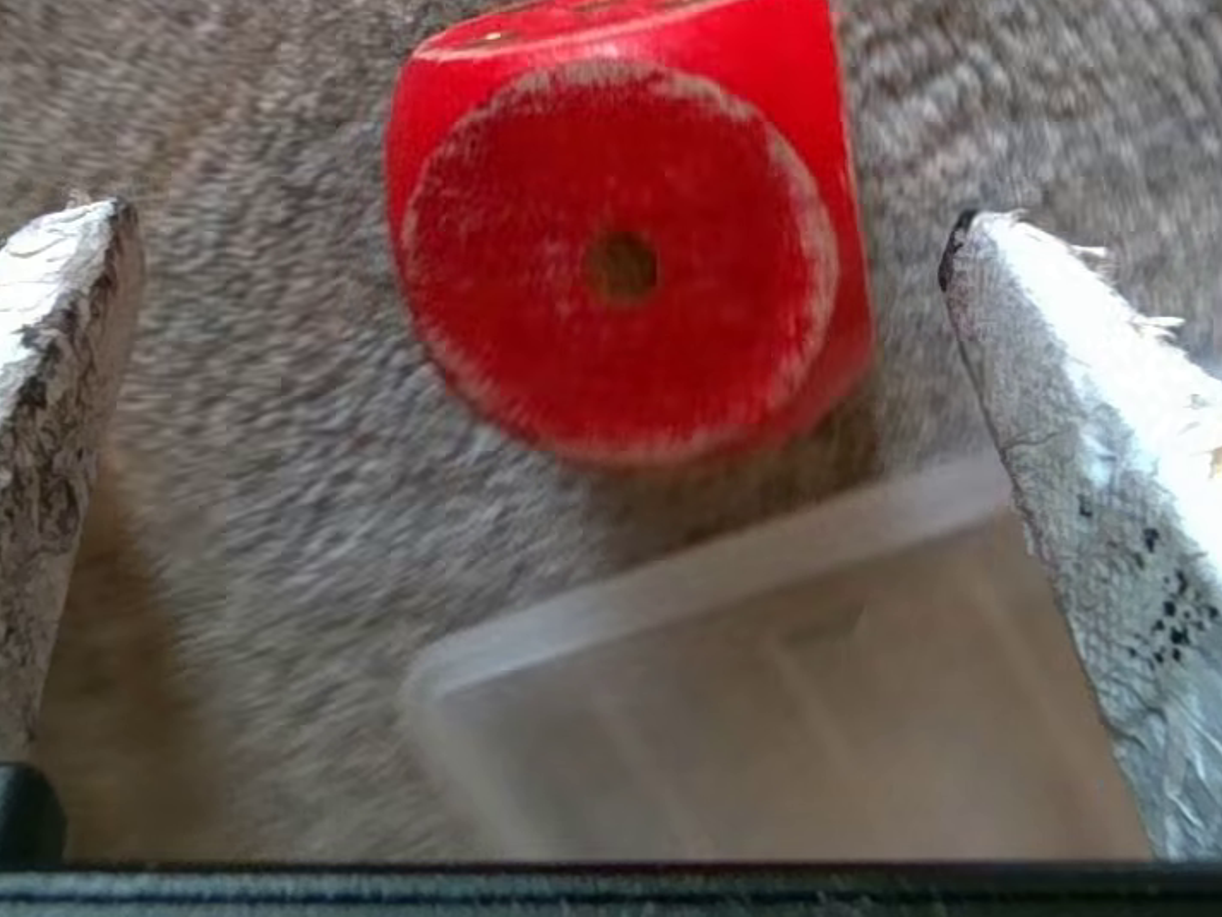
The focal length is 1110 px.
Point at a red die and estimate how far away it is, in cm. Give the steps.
Pixel: (617, 148)
Edge pixels: (395, 253), (853, 188)
Apparent span = sqrt((853 - 395)^2 + (253 - 188)^2) = 463 px
Physical span: about 4.8 cm
Depth = focal length * physical span / apparent span = 1110 * 4.8 / 463 = 11.5 cm
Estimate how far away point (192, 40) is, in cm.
17.8
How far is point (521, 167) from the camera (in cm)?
11.5
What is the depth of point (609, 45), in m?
0.111
